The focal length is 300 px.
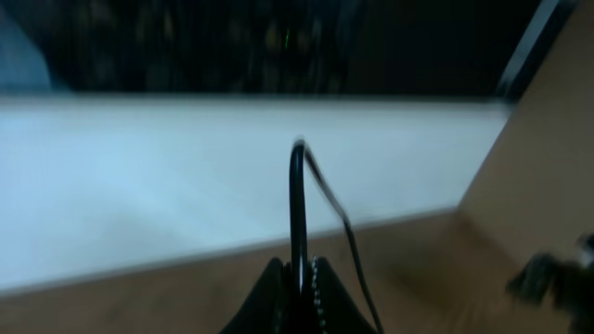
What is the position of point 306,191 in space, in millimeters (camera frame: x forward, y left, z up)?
(744, -18, -59)

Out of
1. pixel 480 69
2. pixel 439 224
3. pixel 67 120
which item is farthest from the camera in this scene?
pixel 439 224

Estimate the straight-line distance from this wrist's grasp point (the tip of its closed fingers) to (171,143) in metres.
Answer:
0.503

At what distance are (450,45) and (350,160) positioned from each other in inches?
16.39

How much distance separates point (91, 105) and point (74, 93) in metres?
0.041

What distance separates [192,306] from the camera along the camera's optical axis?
0.623m

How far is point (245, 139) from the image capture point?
0.592m

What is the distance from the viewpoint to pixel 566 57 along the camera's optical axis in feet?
2.461

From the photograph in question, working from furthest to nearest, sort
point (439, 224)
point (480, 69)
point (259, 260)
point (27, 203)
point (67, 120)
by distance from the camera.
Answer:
point (439, 224), point (480, 69), point (259, 260), point (27, 203), point (67, 120)

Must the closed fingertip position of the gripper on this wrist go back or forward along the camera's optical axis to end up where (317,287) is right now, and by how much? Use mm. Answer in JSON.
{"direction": "back", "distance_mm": 20}

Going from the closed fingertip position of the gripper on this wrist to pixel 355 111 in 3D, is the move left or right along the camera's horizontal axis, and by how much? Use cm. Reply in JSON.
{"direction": "right", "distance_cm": 12.3}

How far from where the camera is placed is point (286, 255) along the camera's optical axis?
30.66 inches

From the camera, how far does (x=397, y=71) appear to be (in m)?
0.771

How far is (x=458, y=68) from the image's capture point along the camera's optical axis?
856 mm

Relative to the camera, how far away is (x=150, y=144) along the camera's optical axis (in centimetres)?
52.4

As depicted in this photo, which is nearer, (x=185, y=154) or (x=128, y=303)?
(x=185, y=154)

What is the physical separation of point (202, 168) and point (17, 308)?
427 millimetres

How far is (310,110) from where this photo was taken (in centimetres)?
61.4

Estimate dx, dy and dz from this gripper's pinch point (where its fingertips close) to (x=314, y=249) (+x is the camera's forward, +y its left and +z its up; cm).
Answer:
(71.8, -4.1, -18.7)

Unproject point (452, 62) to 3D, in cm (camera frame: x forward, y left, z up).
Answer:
(83.2, -42.5, 29.1)

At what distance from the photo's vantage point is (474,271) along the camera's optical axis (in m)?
0.857

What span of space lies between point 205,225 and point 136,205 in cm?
15.4

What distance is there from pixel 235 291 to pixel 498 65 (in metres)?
0.994

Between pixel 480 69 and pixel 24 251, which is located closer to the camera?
pixel 24 251

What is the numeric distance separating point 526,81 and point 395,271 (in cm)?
65.3

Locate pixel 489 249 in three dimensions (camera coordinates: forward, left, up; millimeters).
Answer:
(948, -603, -259)

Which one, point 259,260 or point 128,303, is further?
point 259,260
